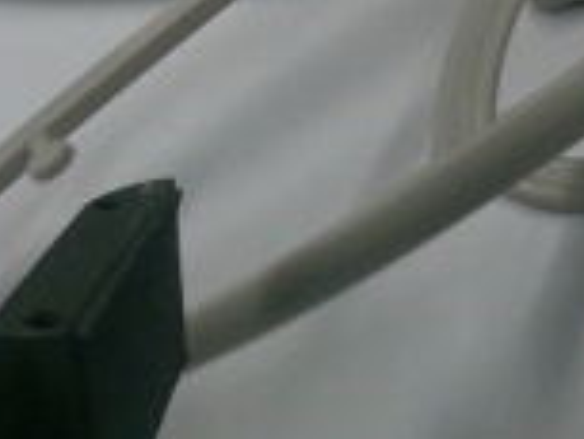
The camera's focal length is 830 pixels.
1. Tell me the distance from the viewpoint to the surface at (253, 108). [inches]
It's roughly 8.2 inches from the lens.
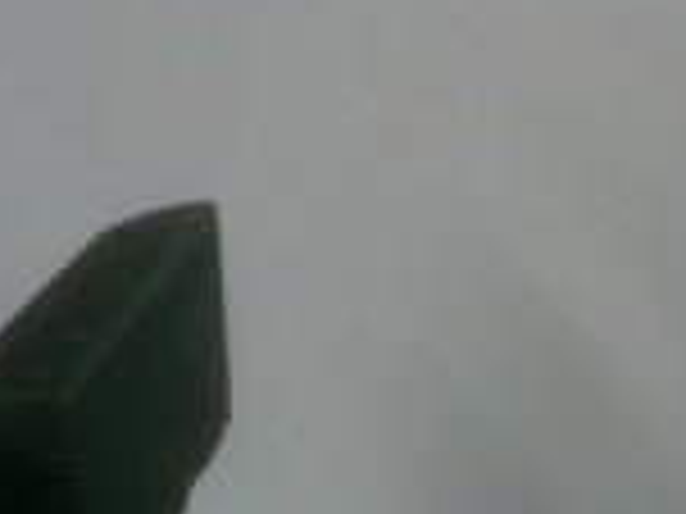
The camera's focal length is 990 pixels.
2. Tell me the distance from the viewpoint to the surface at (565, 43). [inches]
It's roughly 8.8 inches from the lens.
